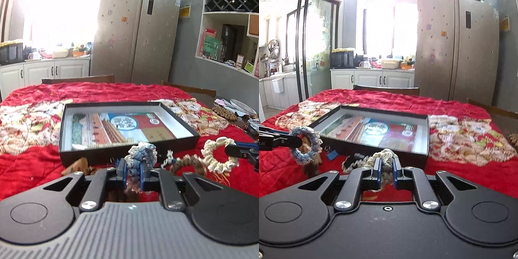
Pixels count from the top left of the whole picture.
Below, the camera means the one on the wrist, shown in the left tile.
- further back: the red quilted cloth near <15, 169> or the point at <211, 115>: The point at <211, 115>
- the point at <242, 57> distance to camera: 85.3 cm
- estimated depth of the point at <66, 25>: 166.5 cm
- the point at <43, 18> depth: 148.1 cm
